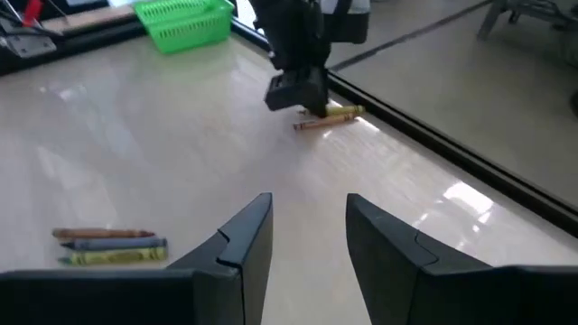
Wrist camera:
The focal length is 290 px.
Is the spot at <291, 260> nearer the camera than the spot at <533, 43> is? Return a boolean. True
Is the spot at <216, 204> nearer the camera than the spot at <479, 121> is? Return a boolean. True
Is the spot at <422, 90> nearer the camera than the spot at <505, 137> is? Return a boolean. False
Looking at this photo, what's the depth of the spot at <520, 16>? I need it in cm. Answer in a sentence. The estimated depth of the spot at <520, 16> from the camera is 272 centimetres.
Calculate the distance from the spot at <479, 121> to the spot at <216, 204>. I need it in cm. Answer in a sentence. Measured in 3D, the distance from the spot at <479, 121> to the spot at <216, 204> is 189 centimetres.
